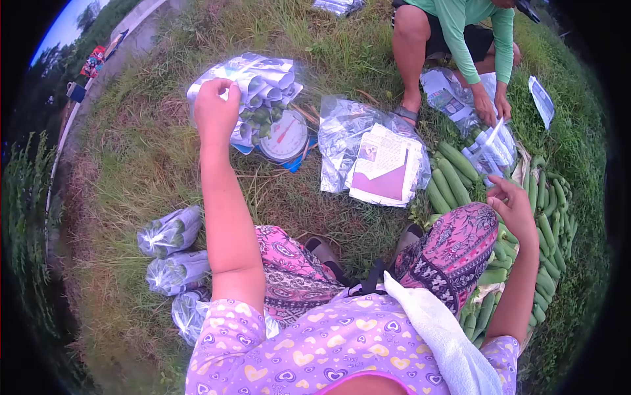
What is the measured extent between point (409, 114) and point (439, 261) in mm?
636

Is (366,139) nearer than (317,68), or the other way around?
(366,139)

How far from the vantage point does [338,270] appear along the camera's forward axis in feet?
2.17

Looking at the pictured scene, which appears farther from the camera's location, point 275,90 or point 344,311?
point 275,90

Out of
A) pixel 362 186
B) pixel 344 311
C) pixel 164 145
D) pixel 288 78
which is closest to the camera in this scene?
pixel 344 311

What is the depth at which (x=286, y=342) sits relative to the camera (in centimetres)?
20.1

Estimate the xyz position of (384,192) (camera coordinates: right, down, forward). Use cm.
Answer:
(26.1, -2.3, 70.1)

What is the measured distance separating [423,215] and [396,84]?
58.9 cm

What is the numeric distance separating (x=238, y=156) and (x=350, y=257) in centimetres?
60.1

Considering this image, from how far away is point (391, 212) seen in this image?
70.2 centimetres

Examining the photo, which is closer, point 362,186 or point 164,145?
point 362,186

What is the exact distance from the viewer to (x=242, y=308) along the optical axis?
0.790 ft

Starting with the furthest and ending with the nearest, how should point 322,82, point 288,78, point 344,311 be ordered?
1. point 322,82
2. point 288,78
3. point 344,311

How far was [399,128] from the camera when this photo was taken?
750 millimetres

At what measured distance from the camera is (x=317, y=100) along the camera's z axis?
752 mm

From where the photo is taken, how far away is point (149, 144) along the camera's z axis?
0.90 metres

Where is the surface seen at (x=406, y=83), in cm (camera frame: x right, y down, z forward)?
(38.3, -46.9, 65.9)

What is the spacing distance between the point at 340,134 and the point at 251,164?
391mm

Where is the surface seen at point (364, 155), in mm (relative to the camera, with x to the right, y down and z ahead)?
(198, -165, 747)

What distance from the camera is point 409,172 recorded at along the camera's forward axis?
71.8 cm

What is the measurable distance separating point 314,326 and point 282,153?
0.65 m

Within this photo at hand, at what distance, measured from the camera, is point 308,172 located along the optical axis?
780 mm

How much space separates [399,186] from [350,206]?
205 millimetres
